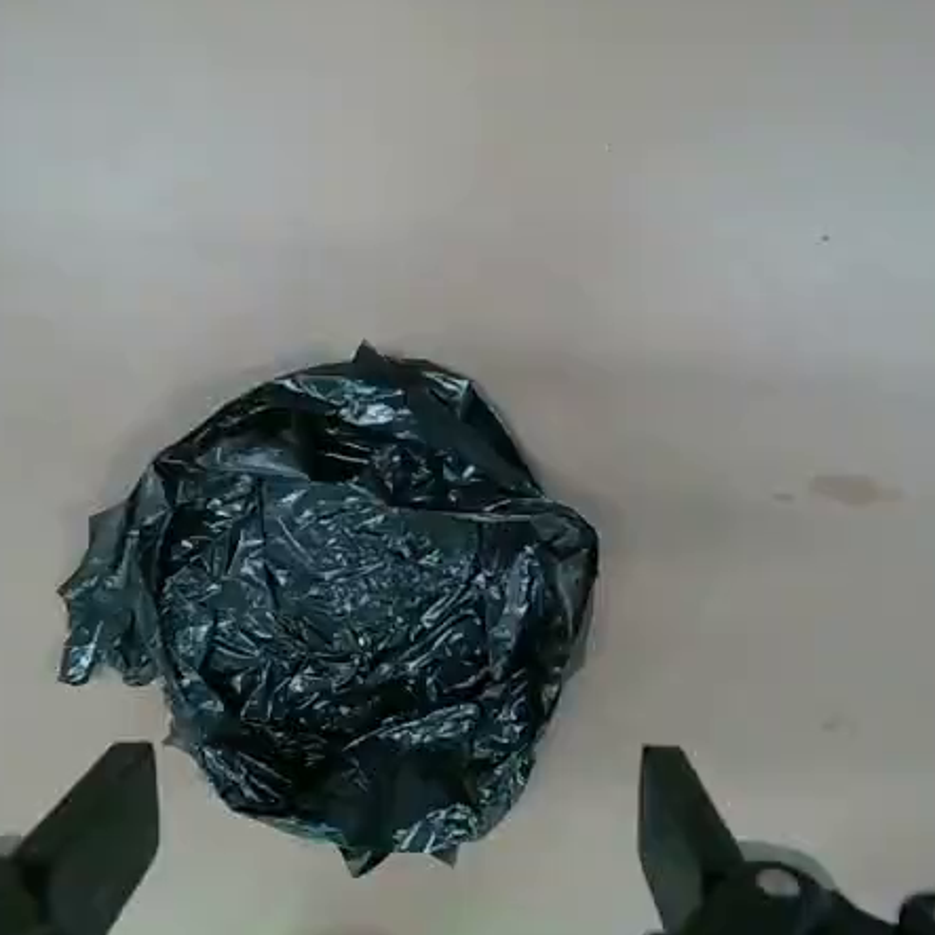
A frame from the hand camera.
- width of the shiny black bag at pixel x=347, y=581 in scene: 34.0cm.
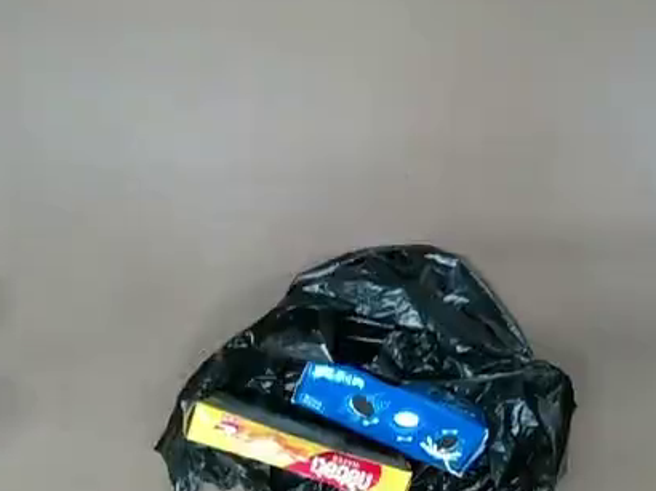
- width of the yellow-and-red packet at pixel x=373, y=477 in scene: 3.7cm.
